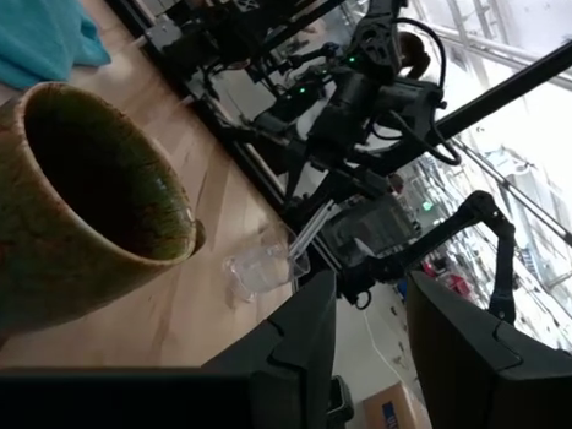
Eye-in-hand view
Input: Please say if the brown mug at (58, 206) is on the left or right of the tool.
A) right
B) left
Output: B
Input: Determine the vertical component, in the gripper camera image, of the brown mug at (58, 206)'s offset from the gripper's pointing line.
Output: 11 millimetres up
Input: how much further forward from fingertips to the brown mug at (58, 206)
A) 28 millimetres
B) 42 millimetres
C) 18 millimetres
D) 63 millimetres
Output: B
